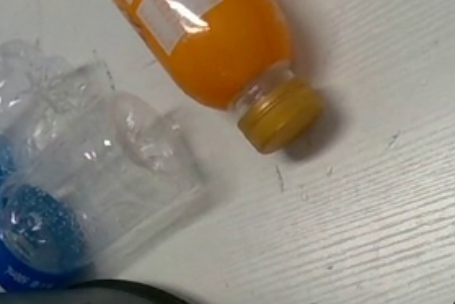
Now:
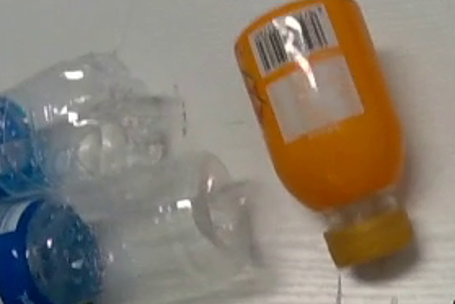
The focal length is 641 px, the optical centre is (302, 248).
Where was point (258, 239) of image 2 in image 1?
[199, 158]
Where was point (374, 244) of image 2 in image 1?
[277, 117]
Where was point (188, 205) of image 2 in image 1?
[109, 144]
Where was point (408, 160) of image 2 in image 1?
[304, 36]
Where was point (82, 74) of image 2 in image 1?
out of view
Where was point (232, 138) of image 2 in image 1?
[152, 77]
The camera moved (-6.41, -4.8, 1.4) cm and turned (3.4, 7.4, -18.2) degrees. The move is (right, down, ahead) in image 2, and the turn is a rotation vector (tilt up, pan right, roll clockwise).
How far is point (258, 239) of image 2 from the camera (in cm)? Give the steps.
Same point in image 1: (199, 158)
Lens distortion: small
With the camera's turn undone = (199, 158) rotated by (-3.4, -7.4, 18.2) degrees = (143, 153)
Shift in x = 143 - 258 = -115 px
Pixels from centre = 143 - 302 = -159 px
Depth = (focal length * move right - pixels from centre * move ahead) / shift = (641 * (-6.41) - (-159) * 1.4) / (-115) = (-4108.81 - (-222.6)) / (-115) = -3886.21 / (-115) = 33.8 cm
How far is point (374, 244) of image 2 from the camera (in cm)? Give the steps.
Same point in image 1: (277, 117)
Lens distortion: small
With the camera's turn undone = (277, 117) rotated by (-3.4, -7.4, 18.2) degrees = (232, 140)
Shift in x = 232 - 374 = -142 px
Pixels from centre = 232 - 302 = -70 px
Depth = (focal length * move right - pixels from centre * move ahead) / shift = (641 * (-6.41) - (-70) * 1.4) / (-142) = (-4108.81 - (-98)) / (-142) = -4010.81 / (-142) = 28.2 cm
